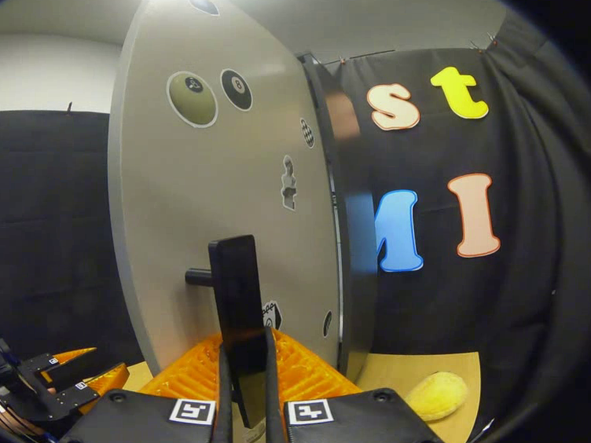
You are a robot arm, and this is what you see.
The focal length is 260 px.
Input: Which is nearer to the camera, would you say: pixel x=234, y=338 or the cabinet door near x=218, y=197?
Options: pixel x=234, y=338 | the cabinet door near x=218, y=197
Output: pixel x=234, y=338
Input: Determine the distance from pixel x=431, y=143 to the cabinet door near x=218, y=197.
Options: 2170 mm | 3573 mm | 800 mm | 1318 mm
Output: 800 mm
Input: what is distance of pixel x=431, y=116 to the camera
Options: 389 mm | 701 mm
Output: 701 mm
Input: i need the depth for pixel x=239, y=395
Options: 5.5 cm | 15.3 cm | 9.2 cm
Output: 9.2 cm
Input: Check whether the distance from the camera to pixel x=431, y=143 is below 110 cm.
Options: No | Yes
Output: Yes
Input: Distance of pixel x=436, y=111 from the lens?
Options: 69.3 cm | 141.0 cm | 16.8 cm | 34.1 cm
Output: 69.3 cm
